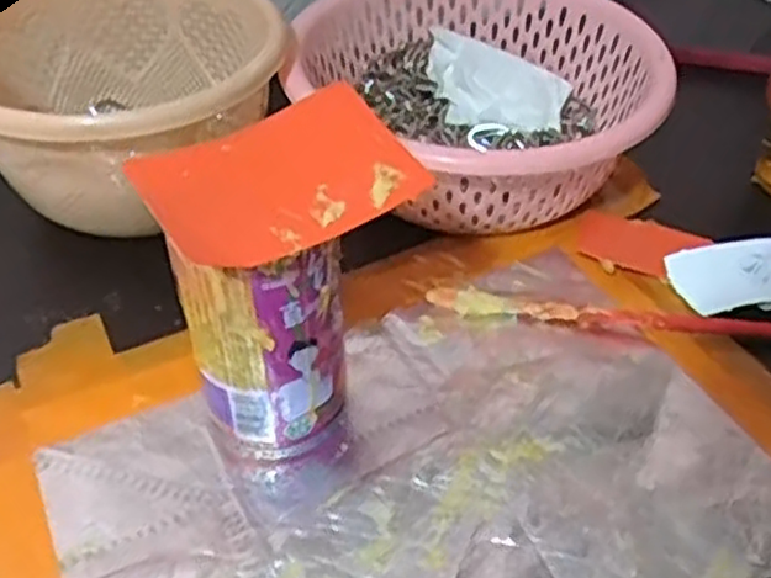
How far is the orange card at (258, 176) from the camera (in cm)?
33.4
